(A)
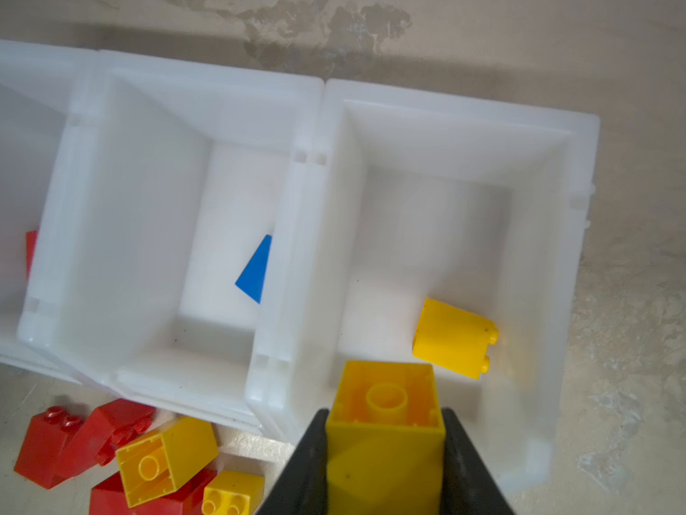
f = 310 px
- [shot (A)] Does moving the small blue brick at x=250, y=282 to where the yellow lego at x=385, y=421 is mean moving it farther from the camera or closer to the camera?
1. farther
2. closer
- 2
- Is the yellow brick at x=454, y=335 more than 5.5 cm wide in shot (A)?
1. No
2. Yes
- 1
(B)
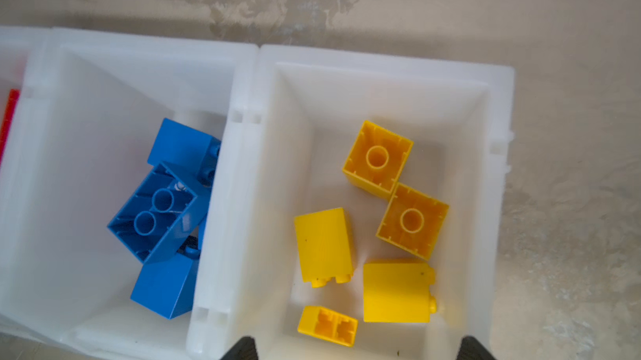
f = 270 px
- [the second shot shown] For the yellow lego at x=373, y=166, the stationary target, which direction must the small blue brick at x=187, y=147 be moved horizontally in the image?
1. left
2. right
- 2
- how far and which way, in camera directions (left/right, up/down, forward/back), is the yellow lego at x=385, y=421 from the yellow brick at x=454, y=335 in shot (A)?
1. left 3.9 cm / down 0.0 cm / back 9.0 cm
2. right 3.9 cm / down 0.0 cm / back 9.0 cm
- 1
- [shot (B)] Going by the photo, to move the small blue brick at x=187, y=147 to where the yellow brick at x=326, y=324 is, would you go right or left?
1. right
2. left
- 1
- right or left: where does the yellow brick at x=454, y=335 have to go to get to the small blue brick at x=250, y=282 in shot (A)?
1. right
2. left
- 2
